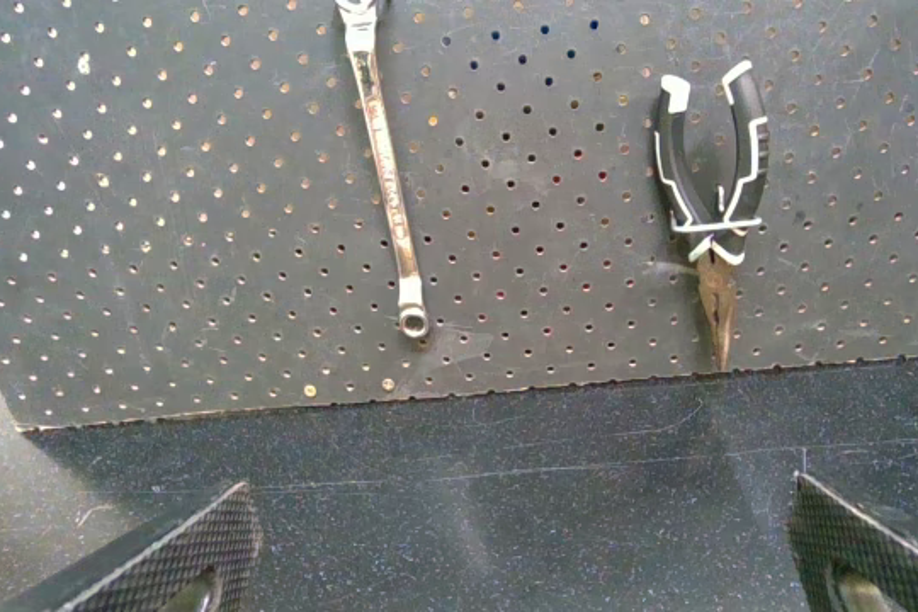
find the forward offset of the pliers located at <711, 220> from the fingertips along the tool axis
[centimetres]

~24 cm

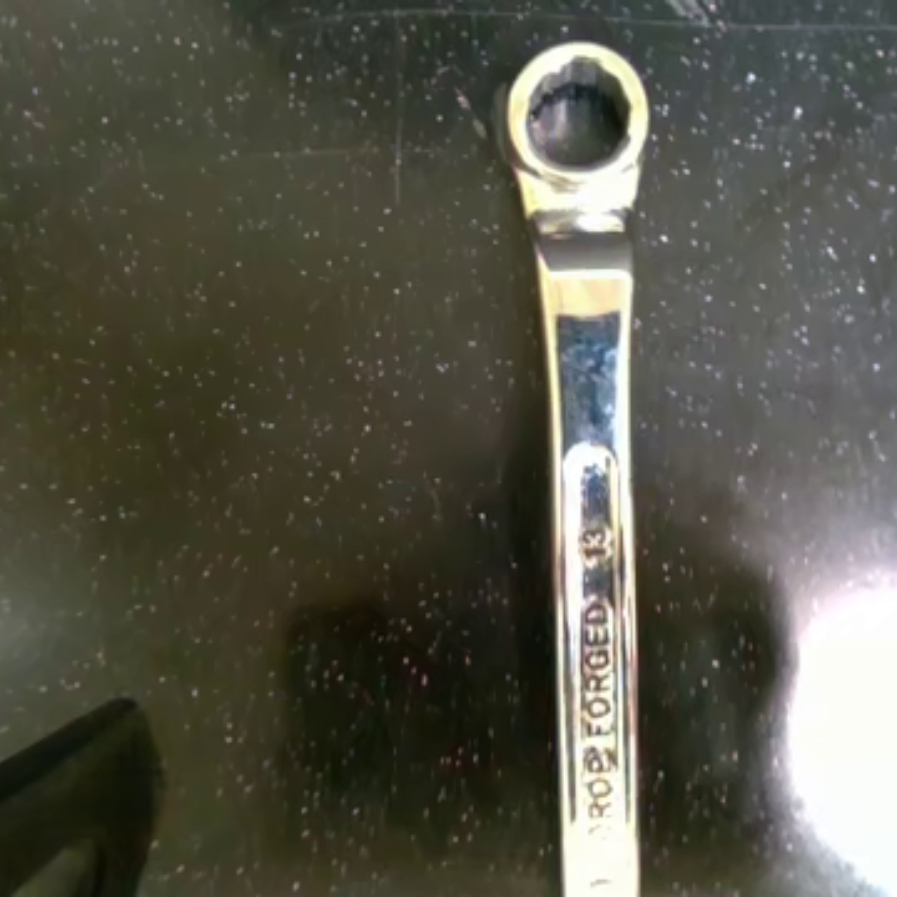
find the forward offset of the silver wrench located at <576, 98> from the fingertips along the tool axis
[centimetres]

~8 cm

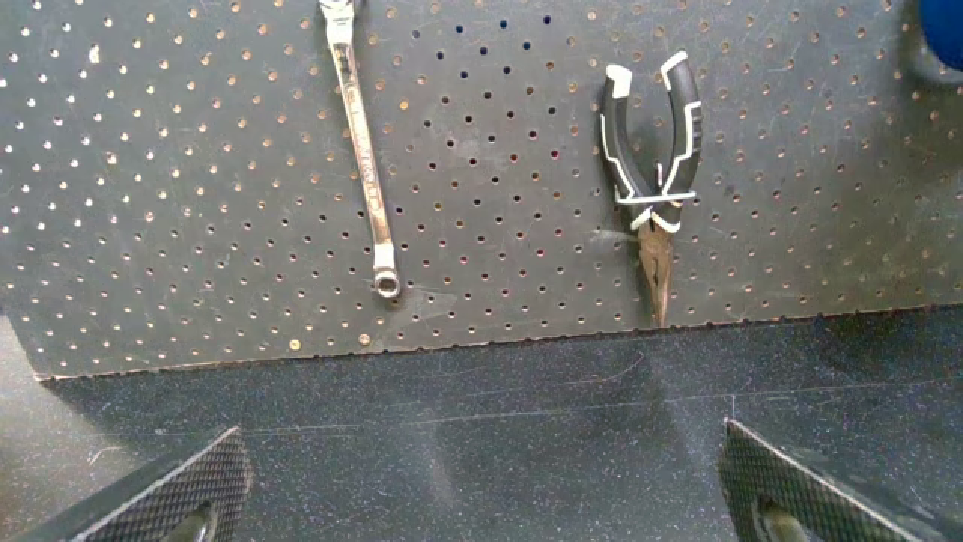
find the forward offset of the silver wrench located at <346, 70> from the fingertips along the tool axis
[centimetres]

~23 cm

